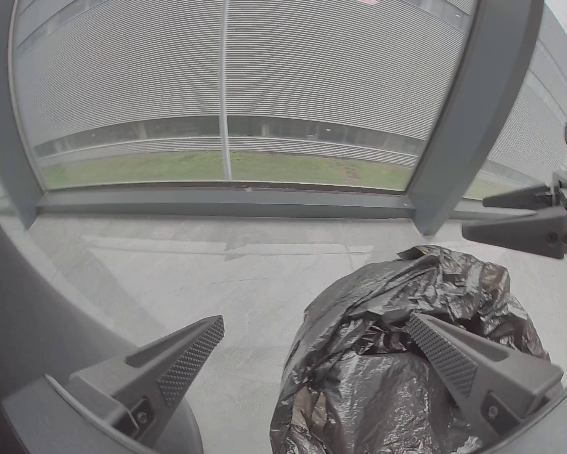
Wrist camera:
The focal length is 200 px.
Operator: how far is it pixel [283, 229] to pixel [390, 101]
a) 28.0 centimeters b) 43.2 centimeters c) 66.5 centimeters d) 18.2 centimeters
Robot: b
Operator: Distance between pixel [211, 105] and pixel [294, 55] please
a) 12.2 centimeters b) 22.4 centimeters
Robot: b
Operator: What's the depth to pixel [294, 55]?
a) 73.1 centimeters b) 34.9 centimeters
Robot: b
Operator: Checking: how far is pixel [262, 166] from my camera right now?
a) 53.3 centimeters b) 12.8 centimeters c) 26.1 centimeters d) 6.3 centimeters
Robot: a
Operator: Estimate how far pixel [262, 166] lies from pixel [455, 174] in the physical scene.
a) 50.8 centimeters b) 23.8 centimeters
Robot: a
